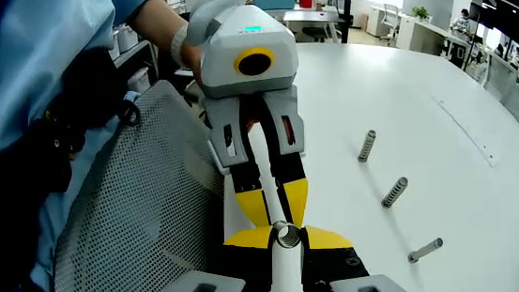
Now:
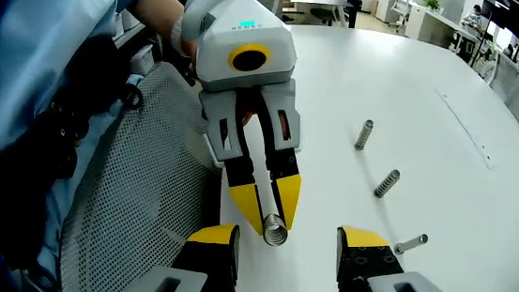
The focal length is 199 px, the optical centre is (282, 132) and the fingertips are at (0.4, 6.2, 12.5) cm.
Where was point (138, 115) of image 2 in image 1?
[135, 132]
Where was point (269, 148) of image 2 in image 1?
[274, 154]
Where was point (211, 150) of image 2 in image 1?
[216, 157]
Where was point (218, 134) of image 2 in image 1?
[222, 141]
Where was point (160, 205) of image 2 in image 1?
[160, 226]
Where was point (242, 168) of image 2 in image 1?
[248, 175]
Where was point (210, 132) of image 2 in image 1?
[214, 139]
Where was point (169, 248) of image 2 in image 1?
[171, 271]
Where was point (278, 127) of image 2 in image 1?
[282, 132]
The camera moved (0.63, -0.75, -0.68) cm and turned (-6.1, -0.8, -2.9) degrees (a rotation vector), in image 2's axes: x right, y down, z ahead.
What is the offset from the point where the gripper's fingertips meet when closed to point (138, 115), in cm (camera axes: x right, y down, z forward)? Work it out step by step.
In image 1: (135, 132)
Lens distortion: too large to triangulate
Depth by eye ≈ 20.2 cm
Right of the camera ≈ -18.1 cm
Down from the camera ≈ -2.2 cm
Offset = (right, down, depth) - fingertips = (-18.1, -2.2, 20.2) - (0.4, 6.2, 12.5) = (-18.5, -8.4, 7.7) cm
Between the fingers? no
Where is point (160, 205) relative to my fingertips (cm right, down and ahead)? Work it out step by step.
In image 1: (160, 226)
Lens distortion: too large to triangulate
Depth by eye ≈ 19.8 cm
Right of the camera ≈ -15.0 cm
Down from the camera ≈ 8.8 cm
Offset = (right, down, depth) - fingertips = (-15.0, 8.8, 19.8) - (0.4, 6.2, 12.5) = (-15.4, 2.6, 7.3) cm
Between the fingers? no
